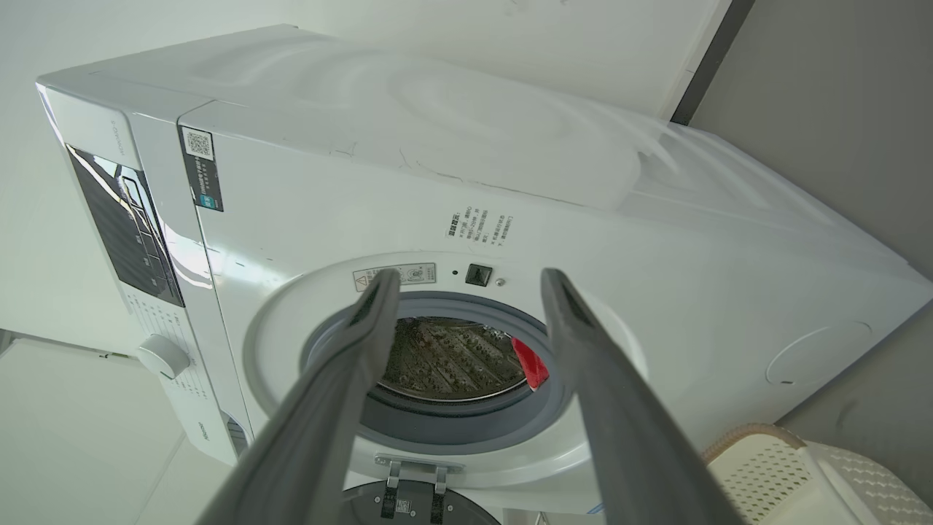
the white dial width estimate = 53 millimeters
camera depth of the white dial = 398 millimeters
